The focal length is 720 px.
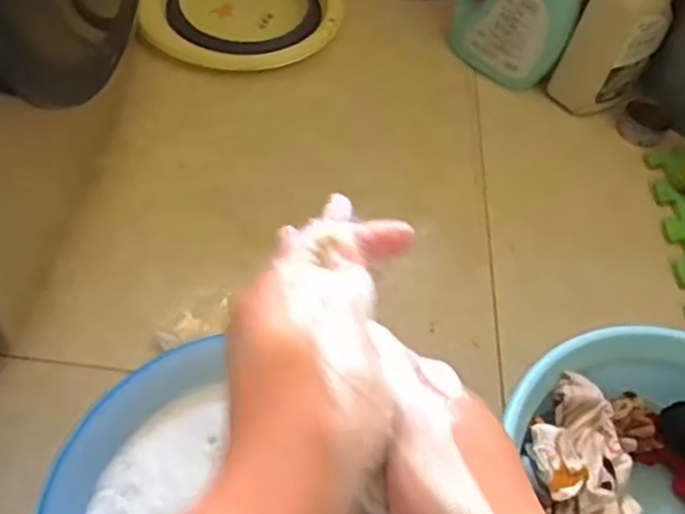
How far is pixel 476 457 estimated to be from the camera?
236 mm

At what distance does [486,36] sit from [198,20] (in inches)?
16.88

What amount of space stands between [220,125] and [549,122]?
480mm

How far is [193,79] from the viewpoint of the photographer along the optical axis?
1013mm

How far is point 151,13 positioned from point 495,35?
0.510 m

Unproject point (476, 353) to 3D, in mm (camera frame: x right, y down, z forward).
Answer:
(149, 108, 830)

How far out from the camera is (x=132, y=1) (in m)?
0.763

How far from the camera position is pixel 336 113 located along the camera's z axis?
983mm

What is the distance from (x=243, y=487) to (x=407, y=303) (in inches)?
25.88

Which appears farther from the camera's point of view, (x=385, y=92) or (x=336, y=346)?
(x=385, y=92)

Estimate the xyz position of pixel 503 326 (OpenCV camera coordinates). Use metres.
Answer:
(0.183, 0.080, 0.854)

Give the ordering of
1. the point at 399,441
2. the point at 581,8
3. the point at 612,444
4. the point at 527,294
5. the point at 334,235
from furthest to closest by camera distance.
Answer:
1. the point at 581,8
2. the point at 527,294
3. the point at 612,444
4. the point at 334,235
5. the point at 399,441

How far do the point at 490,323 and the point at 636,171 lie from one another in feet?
1.216

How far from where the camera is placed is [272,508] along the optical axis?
0.701 ft

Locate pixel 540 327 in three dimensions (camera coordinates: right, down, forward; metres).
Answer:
(0.228, 0.081, 0.863)

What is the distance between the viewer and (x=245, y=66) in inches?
40.46

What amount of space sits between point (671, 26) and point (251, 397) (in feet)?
3.326

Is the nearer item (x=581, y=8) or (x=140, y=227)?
(x=140, y=227)

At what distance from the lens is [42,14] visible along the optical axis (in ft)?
2.375

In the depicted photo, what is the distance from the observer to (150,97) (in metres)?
0.987

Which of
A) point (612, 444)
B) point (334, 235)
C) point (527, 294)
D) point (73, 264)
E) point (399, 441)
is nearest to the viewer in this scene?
point (399, 441)

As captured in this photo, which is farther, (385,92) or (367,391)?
(385,92)

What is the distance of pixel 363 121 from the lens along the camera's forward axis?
984 mm
